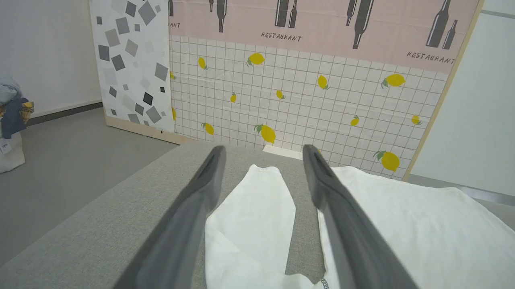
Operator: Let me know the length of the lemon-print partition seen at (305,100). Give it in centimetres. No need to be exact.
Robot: 127
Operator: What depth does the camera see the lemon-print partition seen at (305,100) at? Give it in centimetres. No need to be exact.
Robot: 94
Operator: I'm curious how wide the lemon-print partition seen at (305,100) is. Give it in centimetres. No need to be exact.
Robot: 47
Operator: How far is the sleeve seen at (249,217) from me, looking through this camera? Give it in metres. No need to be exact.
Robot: 0.30
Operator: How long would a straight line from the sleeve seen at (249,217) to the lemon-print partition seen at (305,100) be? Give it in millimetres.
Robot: 743
